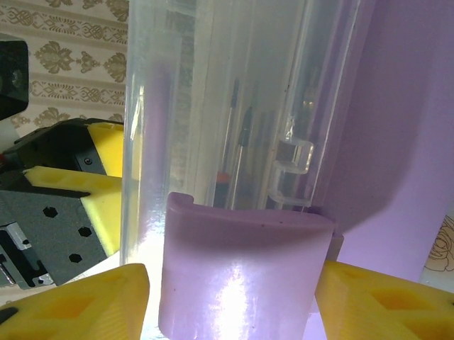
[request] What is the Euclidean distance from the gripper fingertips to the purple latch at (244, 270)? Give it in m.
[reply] 0.015 m.
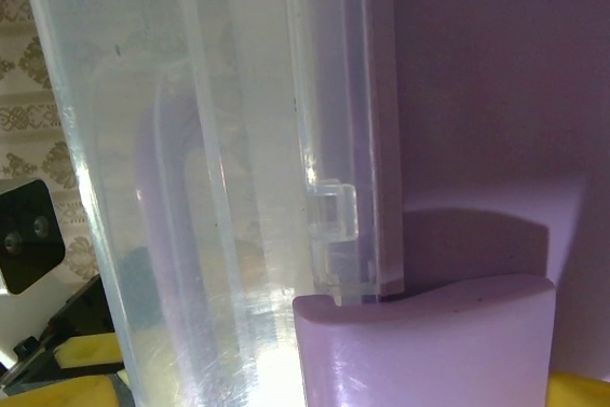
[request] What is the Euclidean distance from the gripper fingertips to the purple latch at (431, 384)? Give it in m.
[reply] 0.024 m.
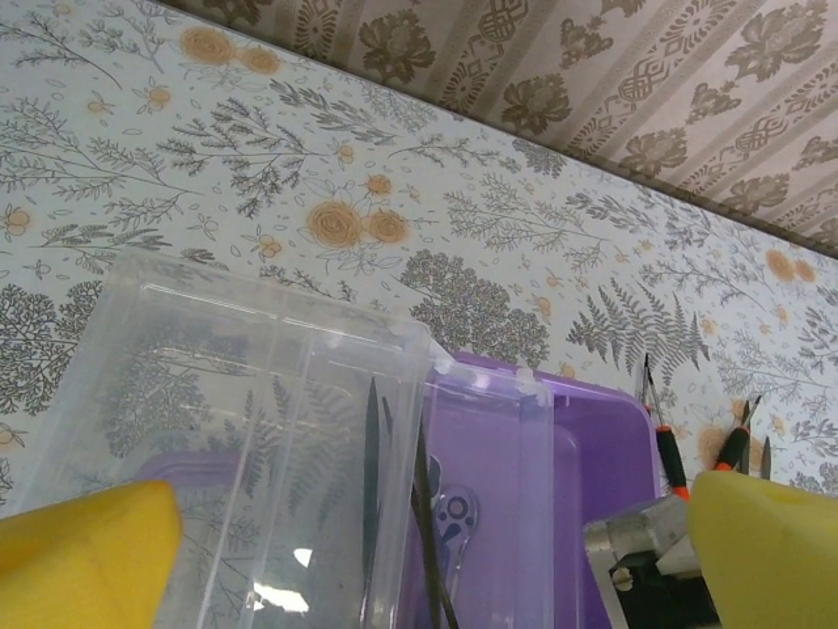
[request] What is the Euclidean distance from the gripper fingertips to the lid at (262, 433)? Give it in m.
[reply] 0.235 m.
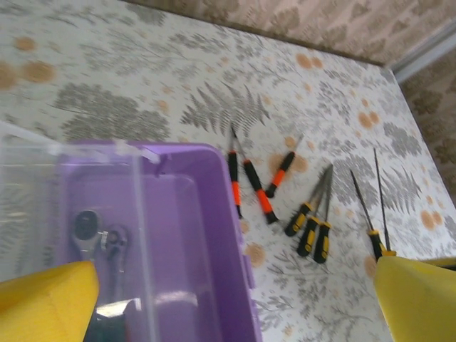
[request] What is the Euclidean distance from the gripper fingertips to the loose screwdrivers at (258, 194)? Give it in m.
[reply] 0.291 m.
